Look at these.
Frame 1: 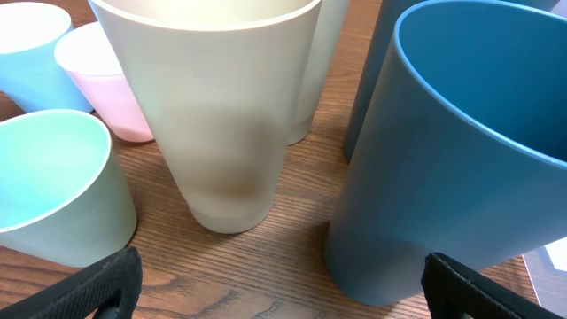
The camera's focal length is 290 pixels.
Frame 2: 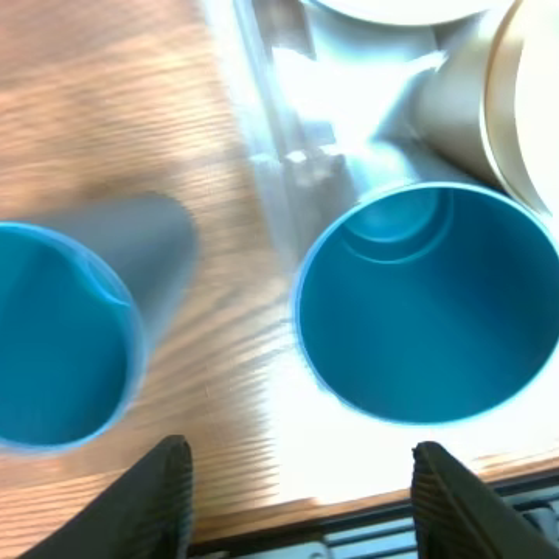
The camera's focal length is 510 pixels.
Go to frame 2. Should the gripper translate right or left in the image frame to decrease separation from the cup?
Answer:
left
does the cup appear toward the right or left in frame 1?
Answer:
left
